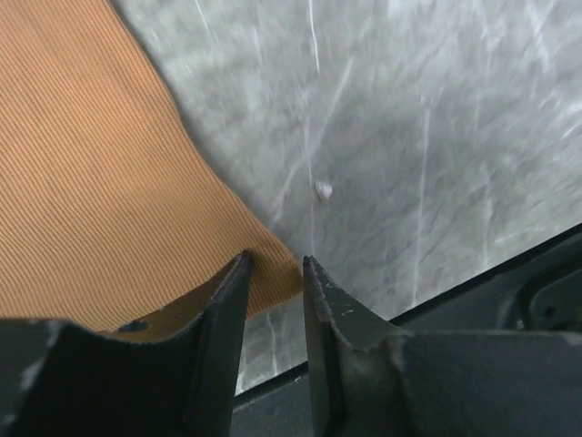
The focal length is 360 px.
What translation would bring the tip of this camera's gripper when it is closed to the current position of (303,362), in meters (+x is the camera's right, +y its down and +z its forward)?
(0.012, 0.051, 0.022)

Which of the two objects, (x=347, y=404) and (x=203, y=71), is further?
(x=203, y=71)

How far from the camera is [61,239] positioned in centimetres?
13.6

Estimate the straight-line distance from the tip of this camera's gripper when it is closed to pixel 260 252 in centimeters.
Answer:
0.8

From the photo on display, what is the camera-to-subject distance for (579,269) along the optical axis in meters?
0.177

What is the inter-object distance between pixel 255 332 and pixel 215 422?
0.079 meters

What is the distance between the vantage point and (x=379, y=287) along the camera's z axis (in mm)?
169

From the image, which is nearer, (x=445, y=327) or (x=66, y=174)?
(x=66, y=174)

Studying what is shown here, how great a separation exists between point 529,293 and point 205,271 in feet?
0.525

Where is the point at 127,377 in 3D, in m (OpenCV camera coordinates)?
(-0.021, 0.020, 0.046)

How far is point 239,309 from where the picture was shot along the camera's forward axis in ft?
0.384

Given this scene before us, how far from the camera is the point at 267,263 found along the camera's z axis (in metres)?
0.151

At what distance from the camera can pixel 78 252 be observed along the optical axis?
0.138m

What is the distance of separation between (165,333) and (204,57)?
10.6 cm

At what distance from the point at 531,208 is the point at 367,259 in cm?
8.7

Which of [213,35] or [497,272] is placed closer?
[213,35]

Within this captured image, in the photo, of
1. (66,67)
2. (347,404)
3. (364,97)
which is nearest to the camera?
(347,404)

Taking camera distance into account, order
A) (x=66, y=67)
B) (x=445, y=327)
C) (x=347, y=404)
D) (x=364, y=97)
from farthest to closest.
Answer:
(x=445, y=327) > (x=364, y=97) > (x=66, y=67) > (x=347, y=404)

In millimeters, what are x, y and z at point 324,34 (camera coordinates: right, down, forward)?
(14, -73, 139)

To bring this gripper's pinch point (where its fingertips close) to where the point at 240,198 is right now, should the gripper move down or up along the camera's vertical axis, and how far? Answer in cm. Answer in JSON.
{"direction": "up", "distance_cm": 2.7}

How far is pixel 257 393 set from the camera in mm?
170

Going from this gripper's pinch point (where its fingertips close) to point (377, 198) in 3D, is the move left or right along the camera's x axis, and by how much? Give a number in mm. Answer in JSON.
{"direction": "right", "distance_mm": 45}

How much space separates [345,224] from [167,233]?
0.075 m

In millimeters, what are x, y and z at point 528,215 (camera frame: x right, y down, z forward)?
(118, -3, 174)

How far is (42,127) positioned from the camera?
0.128 metres

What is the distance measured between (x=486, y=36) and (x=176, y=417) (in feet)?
0.582

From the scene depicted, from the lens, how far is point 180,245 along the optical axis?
0.467 feet
